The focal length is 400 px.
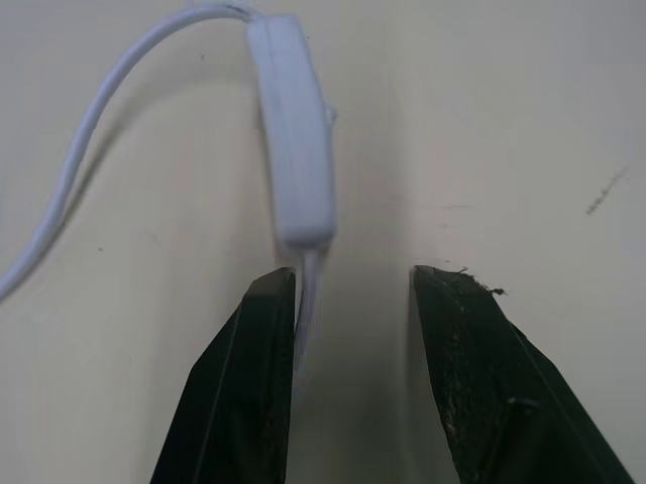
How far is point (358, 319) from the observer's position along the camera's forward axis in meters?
0.100

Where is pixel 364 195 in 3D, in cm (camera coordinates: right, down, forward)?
(1.2, -1.4, 11.2)

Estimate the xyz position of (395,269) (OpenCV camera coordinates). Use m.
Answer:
(0.019, 0.007, 0.104)

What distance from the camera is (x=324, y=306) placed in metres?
0.102

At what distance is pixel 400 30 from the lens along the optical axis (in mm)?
131

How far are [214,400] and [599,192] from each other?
11.1 cm

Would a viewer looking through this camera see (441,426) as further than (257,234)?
No

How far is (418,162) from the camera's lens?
0.376ft

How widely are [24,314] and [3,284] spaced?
0.040ft

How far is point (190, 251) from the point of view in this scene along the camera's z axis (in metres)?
0.112

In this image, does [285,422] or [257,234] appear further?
[257,234]

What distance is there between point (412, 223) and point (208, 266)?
0.057 m

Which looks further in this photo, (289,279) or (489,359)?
(289,279)

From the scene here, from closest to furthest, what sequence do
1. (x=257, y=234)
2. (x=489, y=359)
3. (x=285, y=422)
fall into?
(x=489, y=359) < (x=285, y=422) < (x=257, y=234)

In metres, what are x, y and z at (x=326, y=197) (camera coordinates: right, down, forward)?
(0.001, -0.011, 0.091)

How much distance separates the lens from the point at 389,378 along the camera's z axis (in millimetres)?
94

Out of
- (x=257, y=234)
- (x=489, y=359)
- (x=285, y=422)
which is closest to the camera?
(x=489, y=359)

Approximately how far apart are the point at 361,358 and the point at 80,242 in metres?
0.088

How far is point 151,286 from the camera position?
0.110 metres

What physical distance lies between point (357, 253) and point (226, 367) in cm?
5.0

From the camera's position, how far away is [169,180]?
0.120 metres

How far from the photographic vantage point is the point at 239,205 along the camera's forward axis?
0.378 feet

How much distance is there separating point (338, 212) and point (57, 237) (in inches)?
3.32
